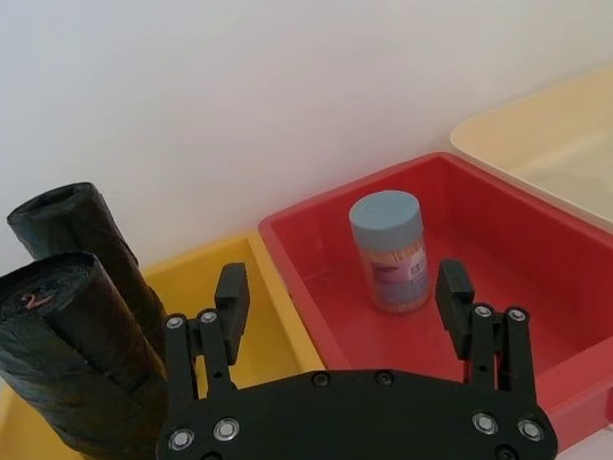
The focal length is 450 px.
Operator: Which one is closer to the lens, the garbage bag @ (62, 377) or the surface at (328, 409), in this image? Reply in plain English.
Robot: It looks like the surface at (328, 409) is nearer.
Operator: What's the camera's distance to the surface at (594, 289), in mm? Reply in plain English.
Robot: 267 millimeters.
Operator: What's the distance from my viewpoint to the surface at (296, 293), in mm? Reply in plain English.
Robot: It's about 285 millimeters away.
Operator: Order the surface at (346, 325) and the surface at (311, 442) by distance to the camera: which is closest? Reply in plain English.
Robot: It looks like the surface at (311, 442) is nearer.
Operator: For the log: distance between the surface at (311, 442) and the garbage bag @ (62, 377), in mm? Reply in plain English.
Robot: roughly 103 millimeters
